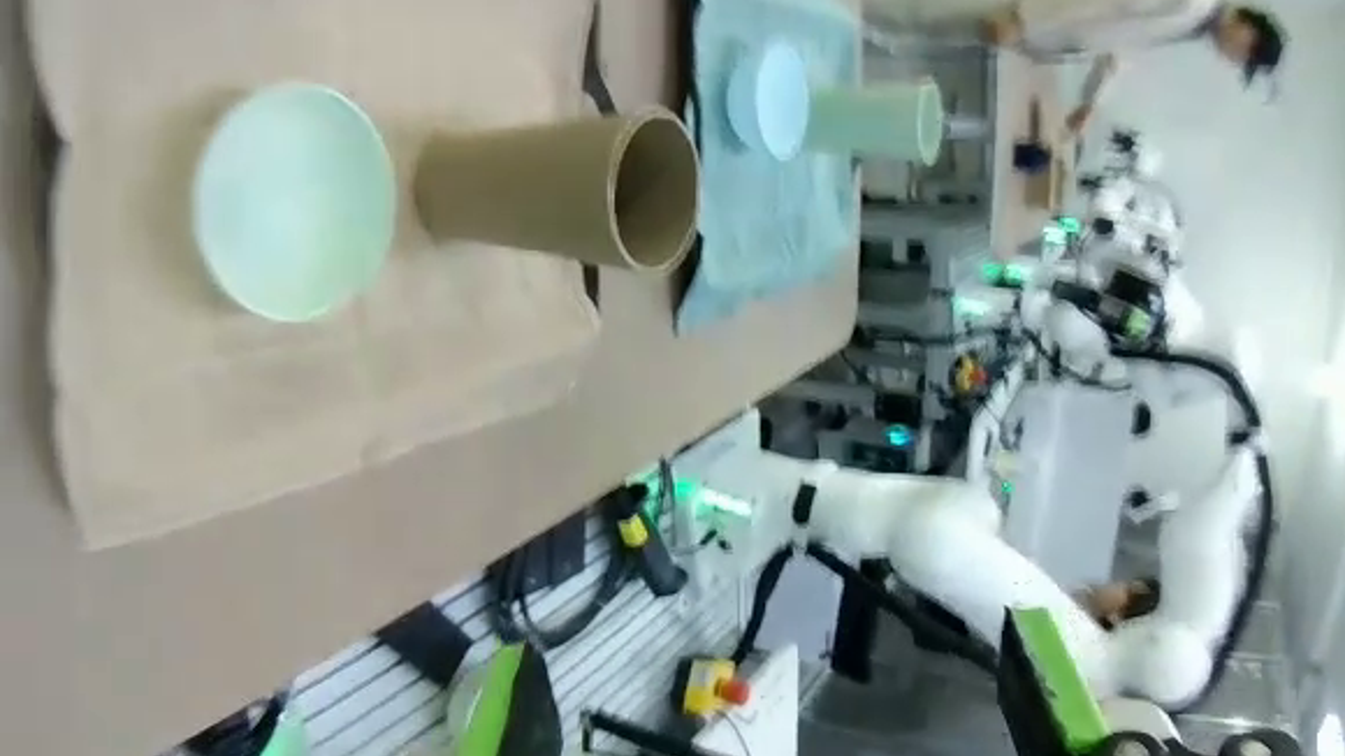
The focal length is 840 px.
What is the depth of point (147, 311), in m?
0.358
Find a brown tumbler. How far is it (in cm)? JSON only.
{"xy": [560, 189], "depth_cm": 44.7}
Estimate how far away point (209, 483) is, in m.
0.411
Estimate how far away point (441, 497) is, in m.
0.611
